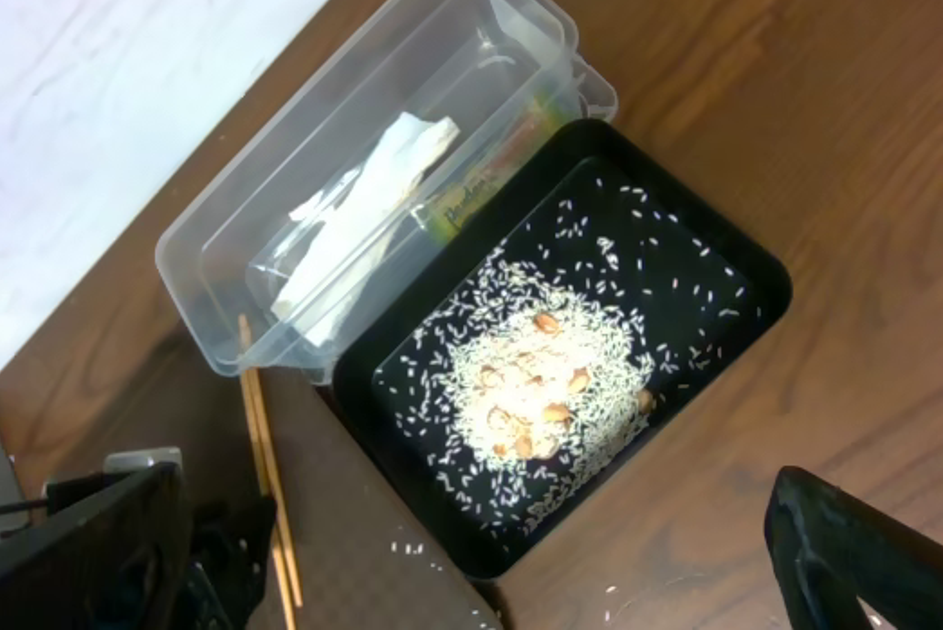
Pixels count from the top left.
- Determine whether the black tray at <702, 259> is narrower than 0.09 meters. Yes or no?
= No.
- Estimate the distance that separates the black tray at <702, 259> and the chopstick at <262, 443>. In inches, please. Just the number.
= 14.4
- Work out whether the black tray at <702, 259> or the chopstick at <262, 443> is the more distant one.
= chopstick
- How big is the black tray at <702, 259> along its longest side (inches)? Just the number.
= 11.3
